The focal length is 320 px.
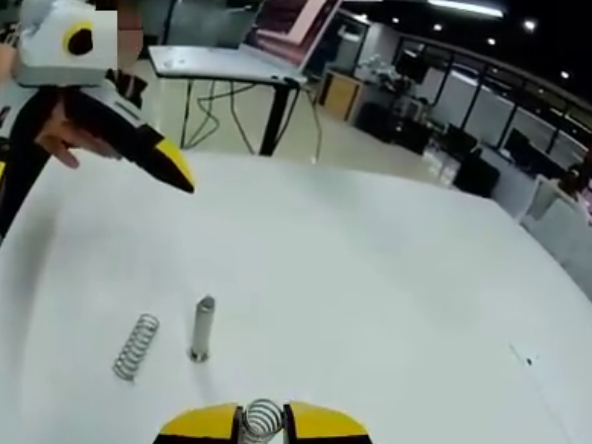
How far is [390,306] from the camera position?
32.8 centimetres

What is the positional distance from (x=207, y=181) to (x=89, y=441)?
36.8 centimetres

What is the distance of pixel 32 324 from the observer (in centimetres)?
17.5

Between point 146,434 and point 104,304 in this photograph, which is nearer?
point 146,434

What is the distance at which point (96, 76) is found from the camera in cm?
19.7

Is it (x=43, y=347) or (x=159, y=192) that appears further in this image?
(x=159, y=192)

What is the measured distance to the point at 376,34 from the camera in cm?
484.0

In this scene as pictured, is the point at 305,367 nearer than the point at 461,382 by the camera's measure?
Yes

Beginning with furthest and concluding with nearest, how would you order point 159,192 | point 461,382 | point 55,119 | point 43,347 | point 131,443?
point 159,192, point 461,382, point 55,119, point 43,347, point 131,443

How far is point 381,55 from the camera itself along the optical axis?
5.06 metres

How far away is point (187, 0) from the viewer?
12.644 ft

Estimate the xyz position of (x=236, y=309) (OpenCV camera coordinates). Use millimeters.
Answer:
(-49, 73, 261)

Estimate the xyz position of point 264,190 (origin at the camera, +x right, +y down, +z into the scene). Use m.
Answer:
(-0.046, -0.046, 0.469)

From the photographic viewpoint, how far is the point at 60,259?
23.9 cm

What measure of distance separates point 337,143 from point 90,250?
3.75 meters

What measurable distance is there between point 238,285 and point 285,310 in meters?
0.05

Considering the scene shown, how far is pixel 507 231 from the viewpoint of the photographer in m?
0.76

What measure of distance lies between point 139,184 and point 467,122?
5.06m

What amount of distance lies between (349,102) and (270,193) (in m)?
4.58

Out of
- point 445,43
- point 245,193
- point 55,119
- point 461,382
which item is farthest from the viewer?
point 445,43

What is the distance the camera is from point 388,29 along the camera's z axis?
483.7 cm

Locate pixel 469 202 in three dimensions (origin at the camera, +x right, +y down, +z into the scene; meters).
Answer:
(0.492, -0.068, 0.822)

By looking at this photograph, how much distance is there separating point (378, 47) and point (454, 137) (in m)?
2.07
